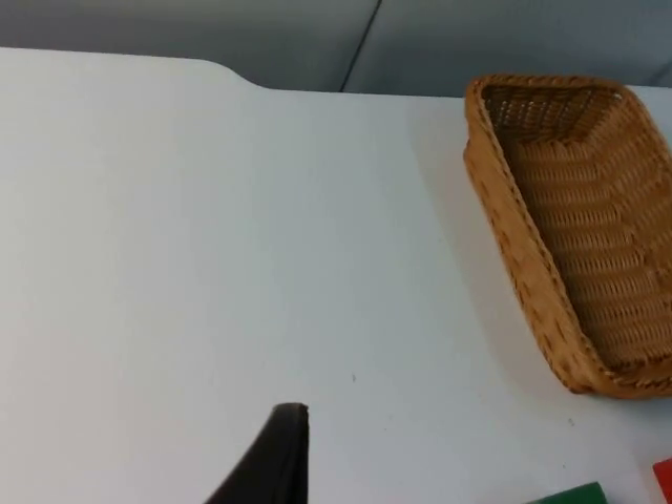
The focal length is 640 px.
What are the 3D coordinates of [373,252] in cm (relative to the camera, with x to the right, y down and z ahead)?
(2.7, -0.9, 52.7)

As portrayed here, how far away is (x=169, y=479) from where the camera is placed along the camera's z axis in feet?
1.287

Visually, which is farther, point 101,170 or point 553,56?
point 553,56

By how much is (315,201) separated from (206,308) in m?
0.138

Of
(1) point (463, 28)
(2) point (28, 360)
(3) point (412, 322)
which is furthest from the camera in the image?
(1) point (463, 28)

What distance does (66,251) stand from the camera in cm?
45.0

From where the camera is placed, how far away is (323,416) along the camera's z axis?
1.449ft

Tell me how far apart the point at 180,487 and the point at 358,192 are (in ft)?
0.919

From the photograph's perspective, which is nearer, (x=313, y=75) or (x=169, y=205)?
(x=169, y=205)

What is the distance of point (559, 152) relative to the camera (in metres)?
0.647

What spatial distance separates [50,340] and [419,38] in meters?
0.454

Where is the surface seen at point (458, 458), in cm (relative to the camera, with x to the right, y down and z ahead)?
(8.3, 13.7, 45.6)

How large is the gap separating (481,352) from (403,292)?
77mm

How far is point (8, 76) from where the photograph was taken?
513 mm

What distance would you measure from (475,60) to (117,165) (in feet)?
1.325

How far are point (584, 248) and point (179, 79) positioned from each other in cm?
39.2

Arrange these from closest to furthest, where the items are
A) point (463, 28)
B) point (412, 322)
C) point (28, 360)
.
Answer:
point (28, 360) < point (412, 322) < point (463, 28)

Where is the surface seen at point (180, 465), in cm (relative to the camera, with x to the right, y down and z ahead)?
(-9.8, 12.4, 39.8)

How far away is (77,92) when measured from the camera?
52.4cm

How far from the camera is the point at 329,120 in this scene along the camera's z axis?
23.23 inches

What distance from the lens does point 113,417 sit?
1.318ft

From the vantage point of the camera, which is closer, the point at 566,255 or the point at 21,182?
the point at 21,182

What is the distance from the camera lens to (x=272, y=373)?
0.446 meters
